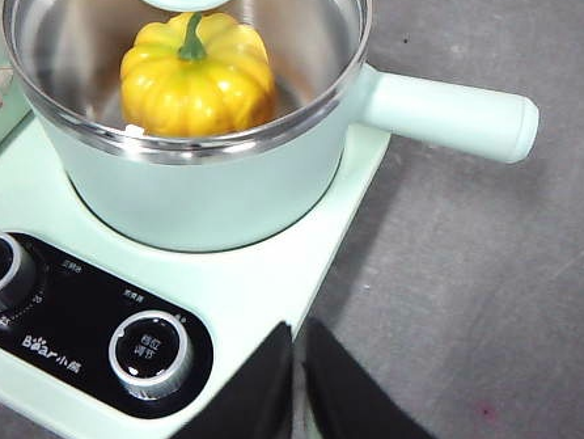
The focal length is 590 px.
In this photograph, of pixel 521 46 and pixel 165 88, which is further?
pixel 521 46

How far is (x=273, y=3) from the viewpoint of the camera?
29.7cm

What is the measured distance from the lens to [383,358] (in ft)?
1.087

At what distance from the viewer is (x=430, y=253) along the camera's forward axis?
0.364 metres

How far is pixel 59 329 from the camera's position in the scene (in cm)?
27.2

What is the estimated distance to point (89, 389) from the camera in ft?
0.854

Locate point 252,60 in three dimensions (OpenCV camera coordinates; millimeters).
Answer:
(-20, -79, 293)

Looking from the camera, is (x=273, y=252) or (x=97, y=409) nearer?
(x=97, y=409)

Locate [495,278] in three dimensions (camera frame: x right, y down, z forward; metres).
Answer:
(0.123, 0.035, 0.357)

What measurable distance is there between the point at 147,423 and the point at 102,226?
102mm

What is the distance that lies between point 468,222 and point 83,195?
0.231 metres

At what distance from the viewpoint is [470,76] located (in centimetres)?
43.6

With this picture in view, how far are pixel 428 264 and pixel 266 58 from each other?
158 millimetres

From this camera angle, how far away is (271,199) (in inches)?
10.80

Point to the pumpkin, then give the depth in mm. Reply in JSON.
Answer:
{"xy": [197, 76], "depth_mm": 284}

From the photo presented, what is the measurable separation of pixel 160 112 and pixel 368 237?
0.504 ft

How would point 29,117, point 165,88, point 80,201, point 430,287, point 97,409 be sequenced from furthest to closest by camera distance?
point 430,287, point 29,117, point 80,201, point 165,88, point 97,409

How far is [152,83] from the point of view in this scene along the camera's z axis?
0.284 metres
